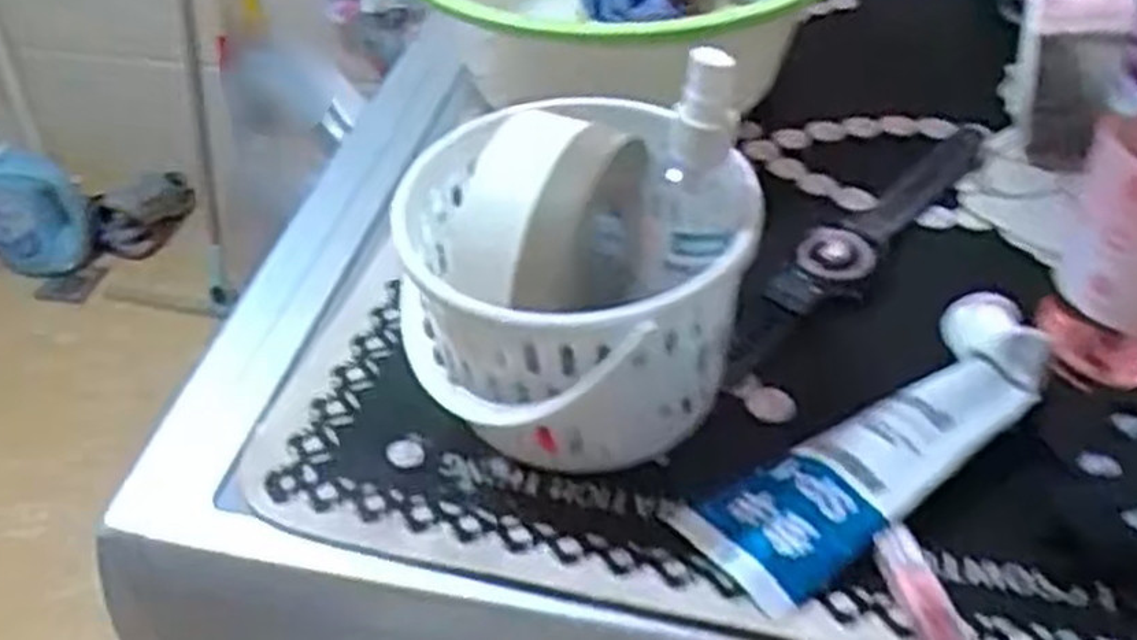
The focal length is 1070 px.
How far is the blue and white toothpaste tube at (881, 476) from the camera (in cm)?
40.6
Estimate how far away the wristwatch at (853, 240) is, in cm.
52.3
